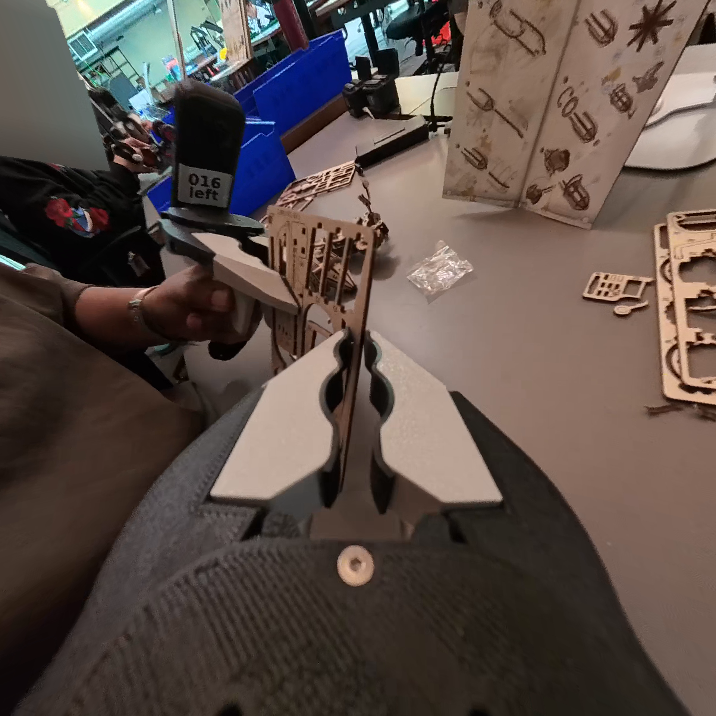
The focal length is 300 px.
From the spot at pixel (462,417), how far is the spot at pixel (603,189)?
[A] 304 mm [B] 1073 mm [C] 571 mm
[A] 304 mm
Work out how far the spot at pixel (462,417) is from the camera's viewpoint.
[A] 84 mm [B] 181 mm
[A] 84 mm
Where along the depth axis is the spot at pixel (603,189), counting from the camera?
[A] 78 mm [B] 143 mm [C] 262 mm
[C] 262 mm
Is the spot at pixel (145,360) more in the foreground than the spot at pixel (87,351)?
[A] Yes [B] No
[B] No
What's the depth of the spot at pixel (214,230) in this frame?
[A] 226 mm [B] 159 mm
[A] 226 mm
Depth reading at the spot at pixel (188,260)?
[A] 613 mm [B] 1079 mm
[A] 613 mm
